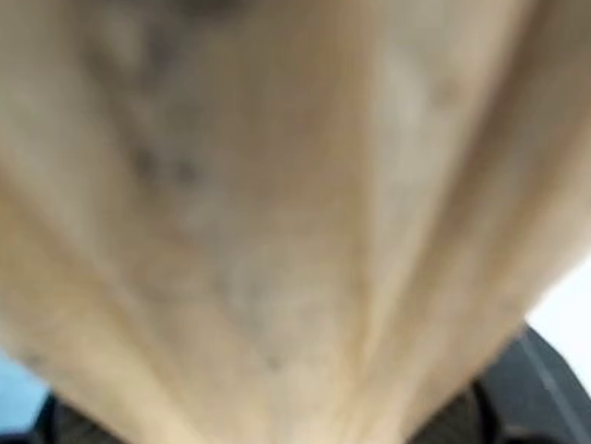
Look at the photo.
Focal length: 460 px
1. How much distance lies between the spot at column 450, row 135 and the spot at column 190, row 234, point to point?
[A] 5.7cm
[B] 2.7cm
B
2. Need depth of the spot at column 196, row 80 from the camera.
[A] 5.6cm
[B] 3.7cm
B
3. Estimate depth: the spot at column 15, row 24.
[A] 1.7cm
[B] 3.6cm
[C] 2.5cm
B
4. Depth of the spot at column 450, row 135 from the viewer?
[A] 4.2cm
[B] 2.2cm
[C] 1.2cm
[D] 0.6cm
A
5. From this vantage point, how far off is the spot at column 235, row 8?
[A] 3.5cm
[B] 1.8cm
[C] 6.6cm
A
